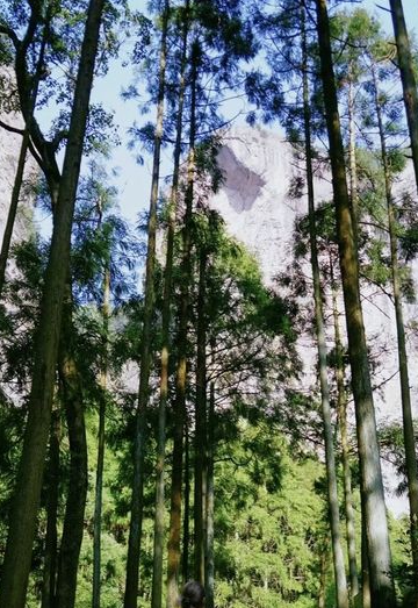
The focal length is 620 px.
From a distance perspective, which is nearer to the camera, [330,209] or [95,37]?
[95,37]

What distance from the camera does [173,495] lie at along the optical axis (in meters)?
11.4

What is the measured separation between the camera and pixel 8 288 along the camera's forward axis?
12554mm

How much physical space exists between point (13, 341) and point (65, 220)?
7.72 meters

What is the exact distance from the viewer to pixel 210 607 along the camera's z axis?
51.1 ft

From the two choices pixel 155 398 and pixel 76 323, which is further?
pixel 155 398

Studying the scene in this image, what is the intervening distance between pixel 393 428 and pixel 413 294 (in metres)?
3.91

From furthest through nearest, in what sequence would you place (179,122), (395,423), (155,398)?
(395,423) > (155,398) > (179,122)

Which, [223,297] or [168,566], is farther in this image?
[223,297]

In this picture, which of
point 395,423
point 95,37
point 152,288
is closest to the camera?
point 95,37

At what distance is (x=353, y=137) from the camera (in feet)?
48.1

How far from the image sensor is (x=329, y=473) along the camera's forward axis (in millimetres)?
11208

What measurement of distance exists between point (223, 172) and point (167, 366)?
16.2 feet

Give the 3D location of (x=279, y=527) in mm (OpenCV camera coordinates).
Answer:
(2554, 8095, 21994)

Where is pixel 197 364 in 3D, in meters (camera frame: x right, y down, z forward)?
(-0.26, 1.43, 14.60)

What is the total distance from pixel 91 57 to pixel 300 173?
10097 mm

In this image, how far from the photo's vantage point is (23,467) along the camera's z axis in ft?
13.0

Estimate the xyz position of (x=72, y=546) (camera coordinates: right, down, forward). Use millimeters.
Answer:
(-1912, 3395, 8410)

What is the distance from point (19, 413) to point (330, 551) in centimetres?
1392

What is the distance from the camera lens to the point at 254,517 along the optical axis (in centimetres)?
2161

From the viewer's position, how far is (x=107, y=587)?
21572 millimetres

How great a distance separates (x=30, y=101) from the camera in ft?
32.5

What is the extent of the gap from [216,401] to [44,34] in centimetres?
933
